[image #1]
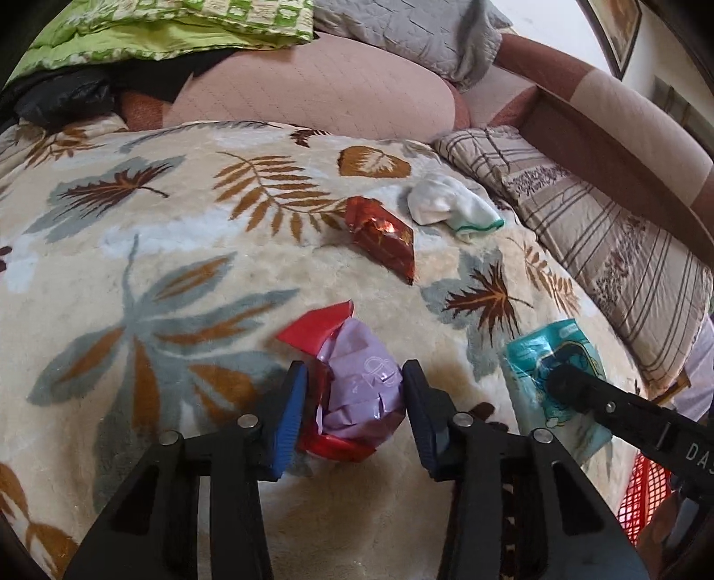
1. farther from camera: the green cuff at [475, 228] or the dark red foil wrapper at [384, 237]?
The green cuff
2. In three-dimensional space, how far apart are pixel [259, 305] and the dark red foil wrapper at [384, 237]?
~10.1 cm
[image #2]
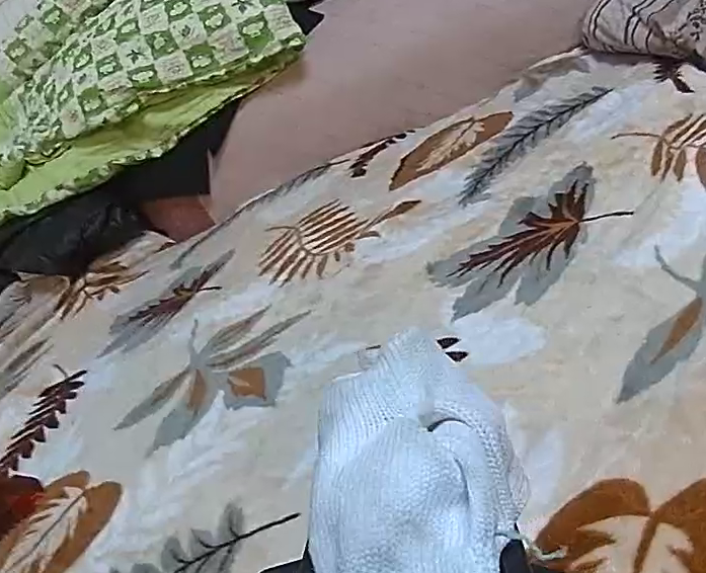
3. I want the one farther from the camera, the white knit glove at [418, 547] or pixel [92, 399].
Pixel [92, 399]
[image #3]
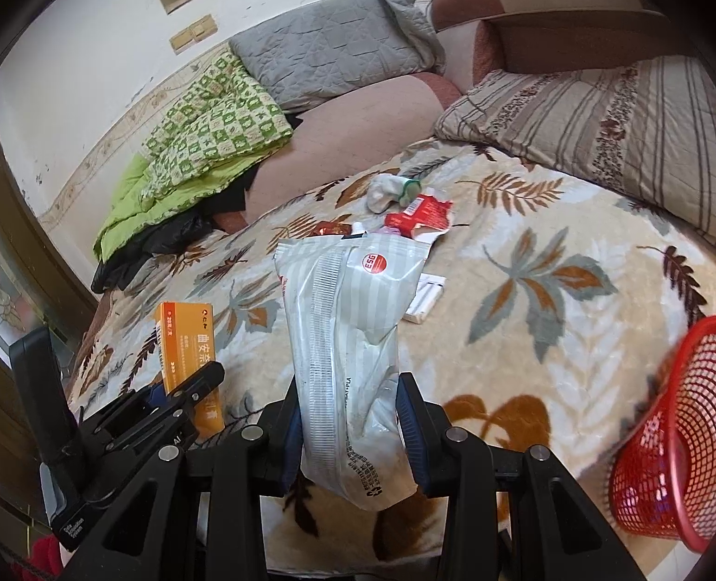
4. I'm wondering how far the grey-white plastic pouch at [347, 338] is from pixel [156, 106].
~114.4 cm
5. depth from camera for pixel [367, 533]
~14.2 cm
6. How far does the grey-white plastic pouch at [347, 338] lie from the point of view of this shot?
~10.3 cm
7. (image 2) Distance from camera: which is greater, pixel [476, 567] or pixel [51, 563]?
Pixel [51, 563]
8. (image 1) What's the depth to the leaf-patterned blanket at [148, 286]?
~12.3 cm
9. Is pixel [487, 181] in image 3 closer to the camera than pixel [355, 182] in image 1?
Nope
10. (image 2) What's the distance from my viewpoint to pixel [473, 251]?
~46.2 cm
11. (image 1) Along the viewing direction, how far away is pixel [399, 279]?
~21.0 cm
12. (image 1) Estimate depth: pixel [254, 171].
~24.1 cm
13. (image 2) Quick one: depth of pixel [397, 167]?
~67.0 cm
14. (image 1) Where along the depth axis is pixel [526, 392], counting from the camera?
~11.0 cm
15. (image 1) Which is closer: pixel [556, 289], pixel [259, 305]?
Pixel [259, 305]
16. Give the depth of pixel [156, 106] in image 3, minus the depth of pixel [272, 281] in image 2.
10.7 cm
